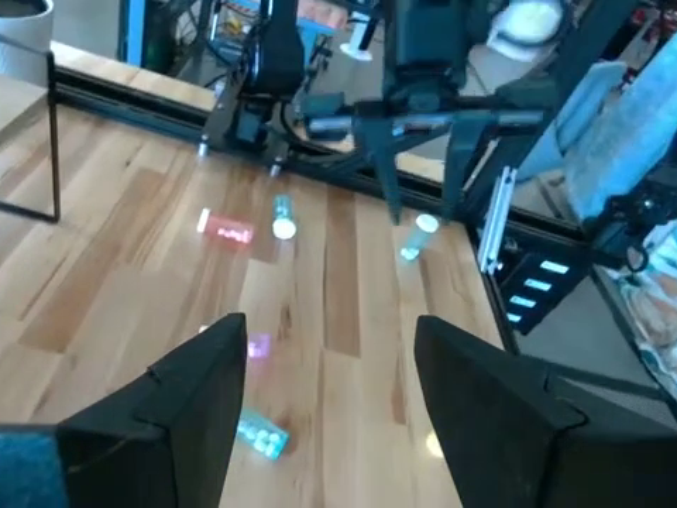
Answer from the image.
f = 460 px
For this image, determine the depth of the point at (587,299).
Approx. 89.7 in.
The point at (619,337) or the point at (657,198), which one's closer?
The point at (657,198).
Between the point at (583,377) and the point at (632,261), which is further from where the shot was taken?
The point at (583,377).
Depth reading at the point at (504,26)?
Approx. 14.1 in.
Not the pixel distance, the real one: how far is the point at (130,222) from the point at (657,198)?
Approx. 29.3 in.
